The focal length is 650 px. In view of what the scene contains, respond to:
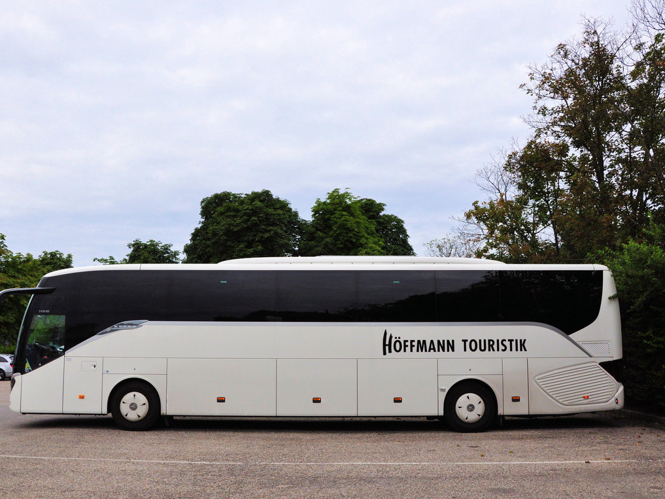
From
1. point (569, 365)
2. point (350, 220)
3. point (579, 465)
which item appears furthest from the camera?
point (350, 220)

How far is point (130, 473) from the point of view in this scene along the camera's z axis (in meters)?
8.38

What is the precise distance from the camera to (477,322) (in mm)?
12947

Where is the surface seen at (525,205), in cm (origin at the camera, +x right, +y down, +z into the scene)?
(1004, -231, 3406)

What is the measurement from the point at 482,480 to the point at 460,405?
4710mm

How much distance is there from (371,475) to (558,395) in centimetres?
605

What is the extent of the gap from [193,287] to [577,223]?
1625 cm

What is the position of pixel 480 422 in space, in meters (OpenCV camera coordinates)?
(2.92, 3.40, 12.85)

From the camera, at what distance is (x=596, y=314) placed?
13.2m

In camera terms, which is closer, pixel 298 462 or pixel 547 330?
pixel 298 462

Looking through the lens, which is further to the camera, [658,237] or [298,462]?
[658,237]

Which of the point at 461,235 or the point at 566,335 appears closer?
the point at 566,335

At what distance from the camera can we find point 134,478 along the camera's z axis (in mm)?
8084

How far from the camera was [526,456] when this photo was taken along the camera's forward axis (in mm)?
9893

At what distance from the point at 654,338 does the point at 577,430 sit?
265 cm

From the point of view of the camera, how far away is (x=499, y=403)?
12.9 meters

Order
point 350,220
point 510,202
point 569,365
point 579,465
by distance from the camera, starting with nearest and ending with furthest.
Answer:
point 579,465, point 569,365, point 510,202, point 350,220

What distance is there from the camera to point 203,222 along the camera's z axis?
184 feet

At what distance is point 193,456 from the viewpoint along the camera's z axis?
978 cm

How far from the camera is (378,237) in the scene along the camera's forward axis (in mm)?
55640

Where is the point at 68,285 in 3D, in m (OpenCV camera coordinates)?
(-5.40, 0.74, 13.17)

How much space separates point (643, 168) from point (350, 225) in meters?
30.3

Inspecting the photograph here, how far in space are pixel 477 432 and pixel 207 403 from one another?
5.34 m
